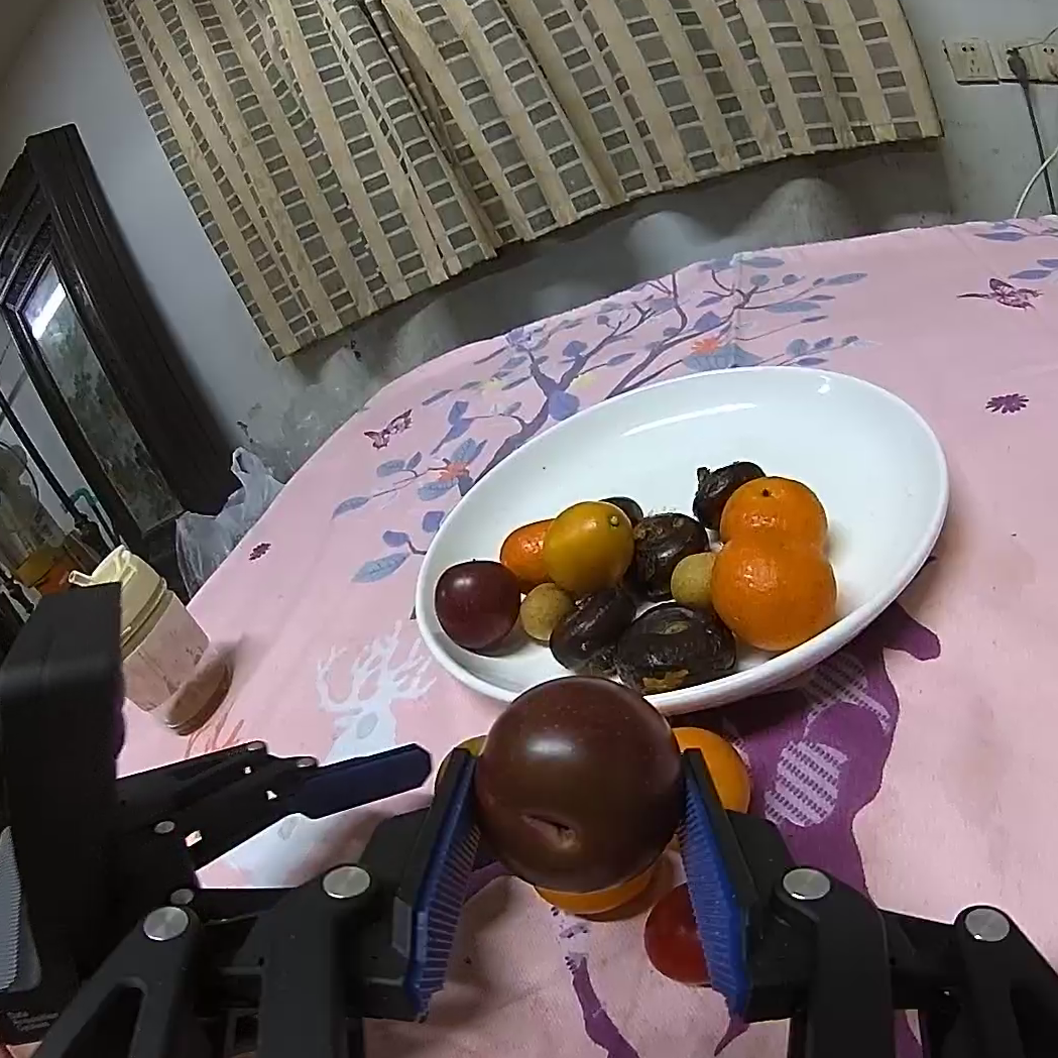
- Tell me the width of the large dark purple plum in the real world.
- approx. 0.039 m
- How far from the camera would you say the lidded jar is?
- approx. 0.347 m
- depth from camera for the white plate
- approx. 0.272 m
